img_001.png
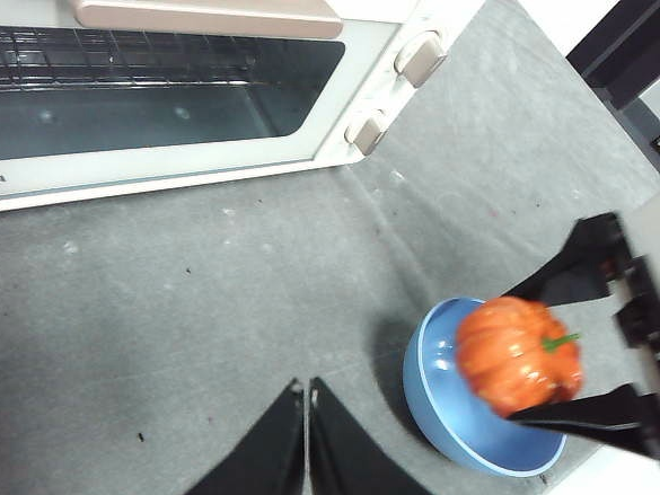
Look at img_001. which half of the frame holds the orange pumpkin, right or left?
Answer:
right
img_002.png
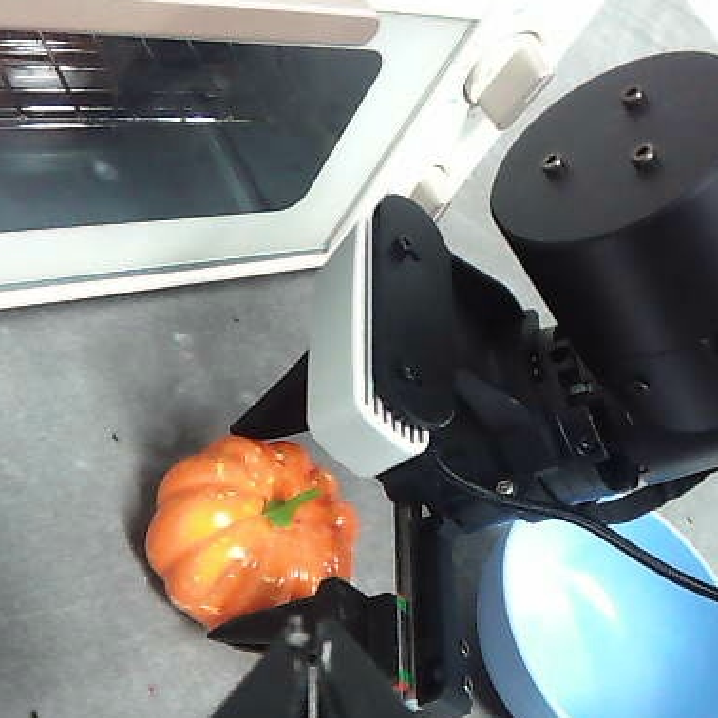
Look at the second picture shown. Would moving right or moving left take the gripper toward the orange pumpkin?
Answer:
left
